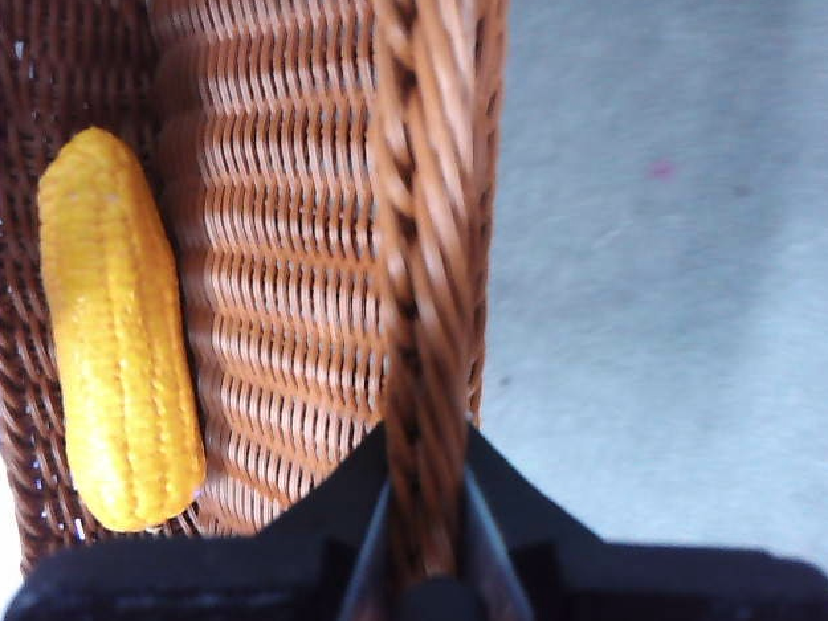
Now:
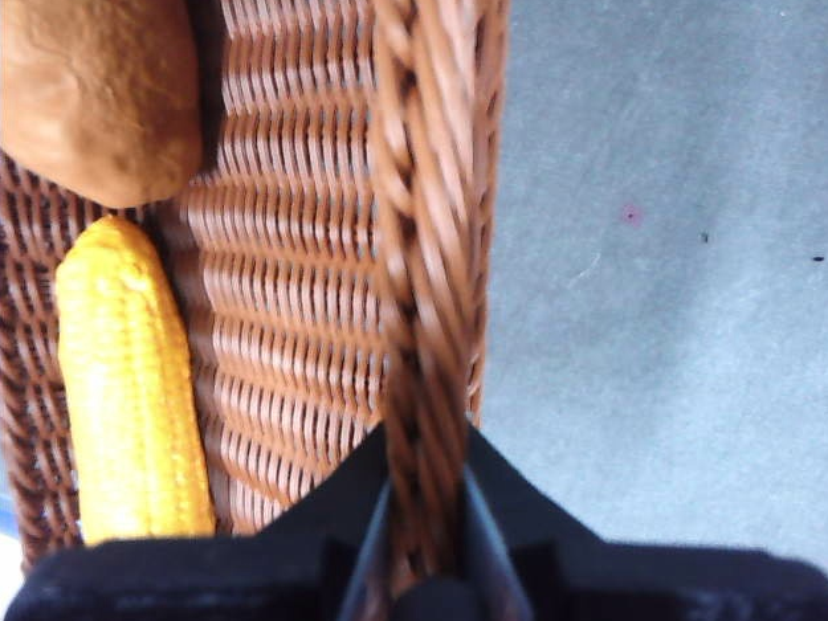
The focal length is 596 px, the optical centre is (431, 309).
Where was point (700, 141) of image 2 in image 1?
[734, 88]
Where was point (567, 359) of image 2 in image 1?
[597, 322]
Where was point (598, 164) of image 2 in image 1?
[625, 119]
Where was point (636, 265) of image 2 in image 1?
[668, 222]
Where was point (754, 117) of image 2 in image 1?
[793, 59]
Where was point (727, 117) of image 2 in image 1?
[764, 60]
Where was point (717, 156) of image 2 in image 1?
[753, 103]
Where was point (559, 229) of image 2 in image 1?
[586, 189]
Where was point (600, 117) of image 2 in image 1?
[627, 69]
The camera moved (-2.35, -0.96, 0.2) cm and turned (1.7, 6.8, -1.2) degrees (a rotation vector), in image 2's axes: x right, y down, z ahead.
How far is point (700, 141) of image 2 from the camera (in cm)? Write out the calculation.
In image 1: (734, 88)
Lens distortion: small
Corrected for the turn = (734, 88) rotated by (-1.7, -6.8, 1.2) degrees = (651, 124)
Parallax in x = 651 − 700 = -49 px
Pixels from centre = 651 − 431 = 220 px
Depth = (focal length × move right − pixels from centre × move ahead) ÷ parallax = (596 × (-2.35) − 220 × 0.2) ÷ (-49) = (-1400.6 − 44) ÷ (-49) = -1444.6 ÷ (-49) = 29.5 cm
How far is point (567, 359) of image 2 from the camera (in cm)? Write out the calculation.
In image 1: (597, 322)
Lens distortion: small
Corrected for the turn = (597, 322) rotated by (-1.7, -6.8, 1.2) degrees = (523, 342)
Parallax in x = 523 − 567 = -44 px
Pixels from centre = 523 − 431 = 92 px
Depth = (focal length × move right − pixels from centre × move ahead) ÷ parallax = (596 × (-2.35) − 92 × 0.2) ÷ (-44) = (-1400.6 − 18.4) ÷ (-44) = -1419 ÷ (-44) = 32.2 cm
